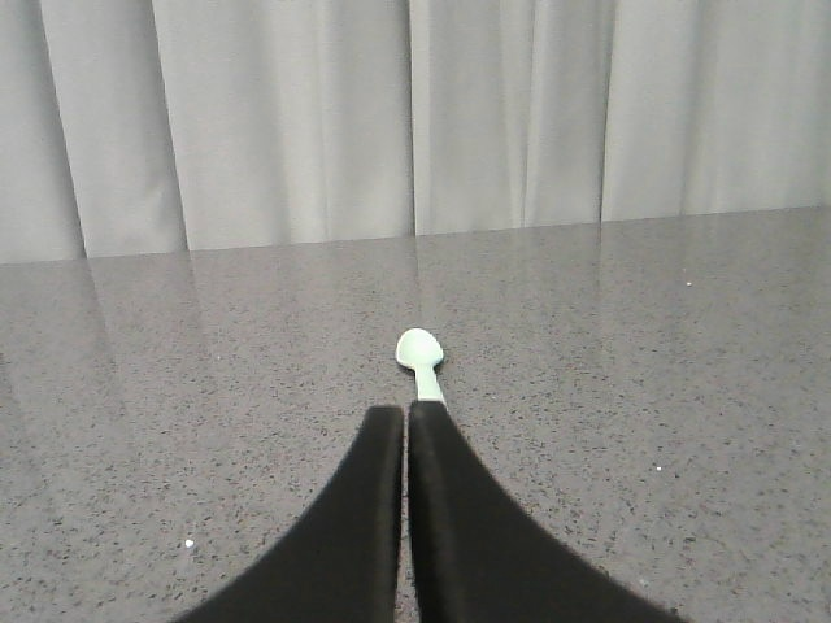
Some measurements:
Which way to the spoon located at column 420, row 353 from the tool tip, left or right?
The answer is right.

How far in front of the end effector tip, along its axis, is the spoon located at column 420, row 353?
About 29.1cm.

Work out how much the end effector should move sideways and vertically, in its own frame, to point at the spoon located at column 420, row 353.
Shift 1.7cm right and 13.2cm down.

